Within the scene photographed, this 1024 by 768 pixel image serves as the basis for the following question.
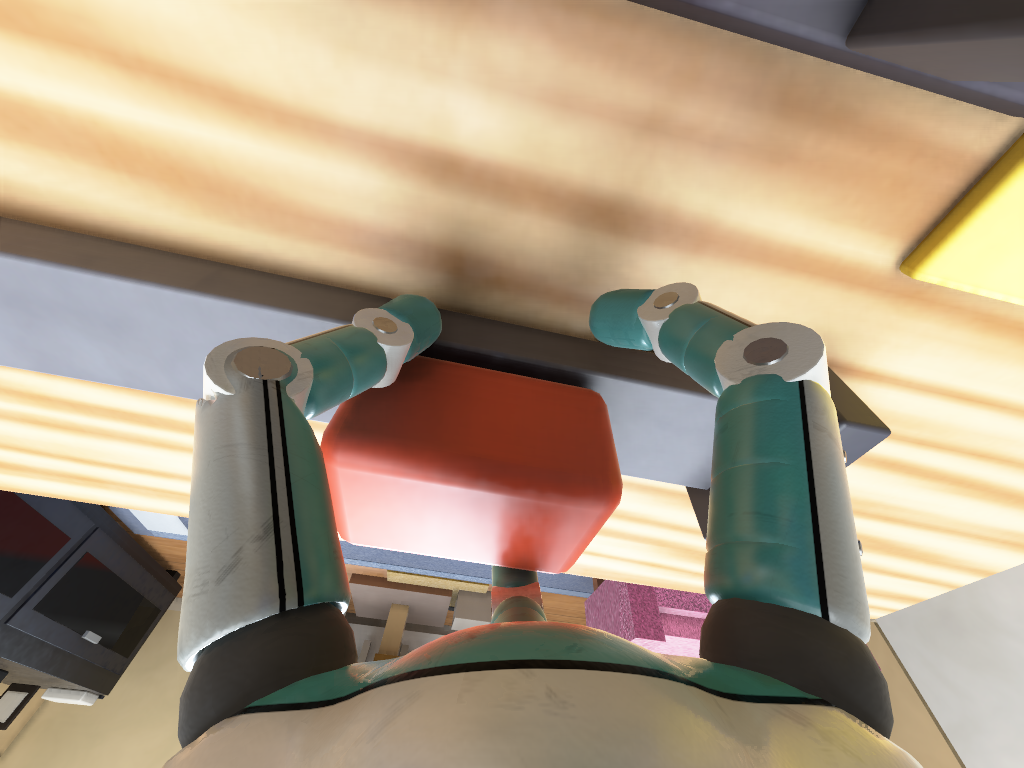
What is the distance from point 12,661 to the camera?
63.01 inches

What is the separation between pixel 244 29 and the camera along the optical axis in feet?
0.334

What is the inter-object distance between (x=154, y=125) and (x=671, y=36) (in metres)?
0.160

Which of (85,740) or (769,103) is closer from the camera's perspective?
(769,103)

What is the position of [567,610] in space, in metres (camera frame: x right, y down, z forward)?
(0.394, 1.608, 2.590)

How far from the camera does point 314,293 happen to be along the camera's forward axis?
0.143m

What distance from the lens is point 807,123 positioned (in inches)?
4.27

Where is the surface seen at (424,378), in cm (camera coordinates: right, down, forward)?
(-2.9, -0.2, 12.0)

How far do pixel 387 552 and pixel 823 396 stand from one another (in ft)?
7.787

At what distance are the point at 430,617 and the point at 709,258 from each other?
3.156 meters

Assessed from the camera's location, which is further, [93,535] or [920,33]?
[93,535]

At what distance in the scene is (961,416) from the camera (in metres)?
0.179

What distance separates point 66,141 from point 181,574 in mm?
3549

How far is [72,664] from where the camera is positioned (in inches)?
73.85

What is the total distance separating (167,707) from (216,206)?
3883 mm

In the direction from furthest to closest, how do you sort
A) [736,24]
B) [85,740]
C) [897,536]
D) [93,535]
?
[85,740] → [93,535] → [897,536] → [736,24]

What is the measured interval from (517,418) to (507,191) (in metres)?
0.077

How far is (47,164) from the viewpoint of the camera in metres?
0.127

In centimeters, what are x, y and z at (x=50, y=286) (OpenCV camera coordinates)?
(-16.5, -3.5, 13.0)

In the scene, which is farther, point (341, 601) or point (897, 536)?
point (897, 536)

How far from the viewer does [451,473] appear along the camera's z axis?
100 mm

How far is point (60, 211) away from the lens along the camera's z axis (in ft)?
0.452

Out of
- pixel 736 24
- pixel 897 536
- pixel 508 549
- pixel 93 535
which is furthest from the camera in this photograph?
pixel 93 535
